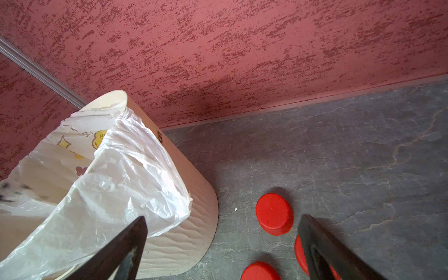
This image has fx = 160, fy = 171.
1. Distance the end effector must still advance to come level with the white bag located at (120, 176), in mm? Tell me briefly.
Approx. 62 millimetres.
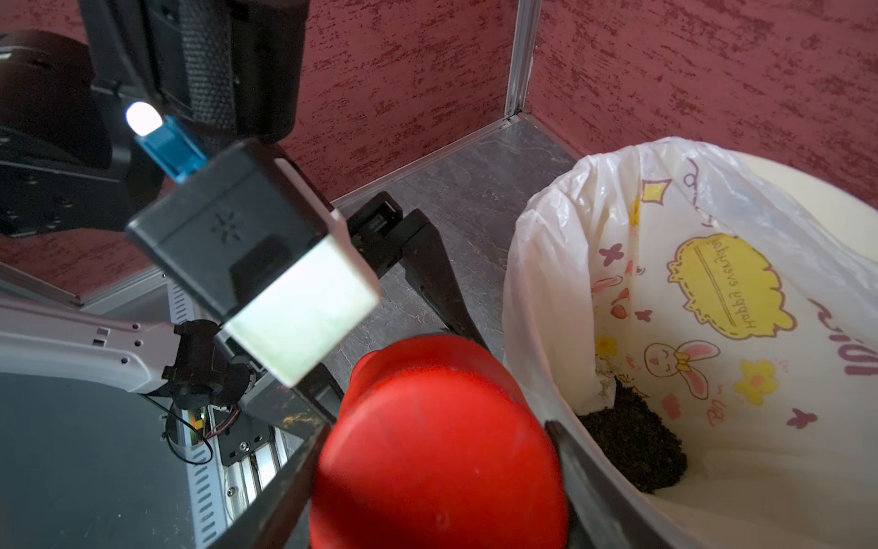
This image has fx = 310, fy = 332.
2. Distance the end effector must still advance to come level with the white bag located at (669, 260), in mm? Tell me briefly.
Approx. 185 millimetres.
